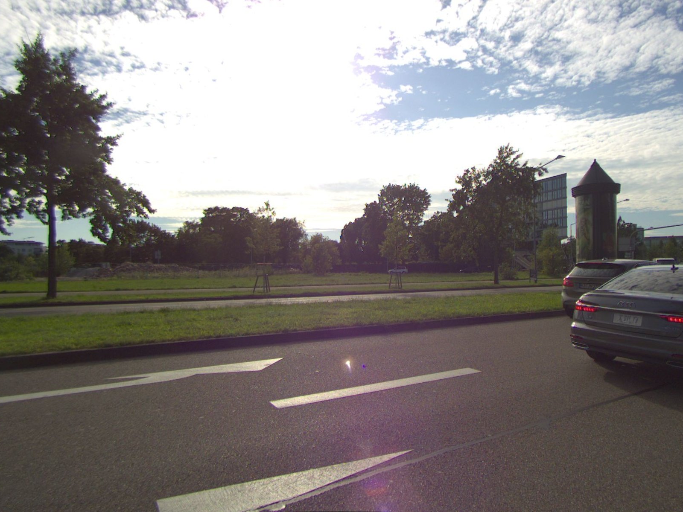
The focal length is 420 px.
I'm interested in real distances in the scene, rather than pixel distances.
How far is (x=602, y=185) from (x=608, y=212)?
41.5 inches

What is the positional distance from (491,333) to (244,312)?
535cm

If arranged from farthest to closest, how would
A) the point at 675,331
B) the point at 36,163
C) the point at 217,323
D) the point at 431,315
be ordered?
the point at 36,163 → the point at 431,315 → the point at 217,323 → the point at 675,331

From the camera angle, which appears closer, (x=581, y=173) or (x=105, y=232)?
(x=581, y=173)

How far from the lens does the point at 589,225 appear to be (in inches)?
663

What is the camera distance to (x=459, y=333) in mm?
8475

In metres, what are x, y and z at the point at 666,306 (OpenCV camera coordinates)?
(3.62, 0.54, 4.69)

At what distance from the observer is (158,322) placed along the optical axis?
26.2ft

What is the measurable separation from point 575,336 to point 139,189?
19.1 m

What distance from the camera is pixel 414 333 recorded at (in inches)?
329

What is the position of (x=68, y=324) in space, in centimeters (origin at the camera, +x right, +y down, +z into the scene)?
(-493, 119, 760)

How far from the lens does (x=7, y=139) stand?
674 inches

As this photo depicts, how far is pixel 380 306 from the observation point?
11004 millimetres

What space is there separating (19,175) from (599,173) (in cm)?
2460

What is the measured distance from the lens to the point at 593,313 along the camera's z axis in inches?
210

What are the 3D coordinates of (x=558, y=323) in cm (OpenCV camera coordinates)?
(297, 89, 576)

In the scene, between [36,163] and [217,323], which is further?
[36,163]

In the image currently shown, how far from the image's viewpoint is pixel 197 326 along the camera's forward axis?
25.1ft

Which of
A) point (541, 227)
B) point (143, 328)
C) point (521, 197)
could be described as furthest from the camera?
point (541, 227)

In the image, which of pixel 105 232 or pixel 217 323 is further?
pixel 105 232

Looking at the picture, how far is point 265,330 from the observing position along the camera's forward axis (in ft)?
25.0

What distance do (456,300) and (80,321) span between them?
9559 millimetres

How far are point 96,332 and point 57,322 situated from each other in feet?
4.17
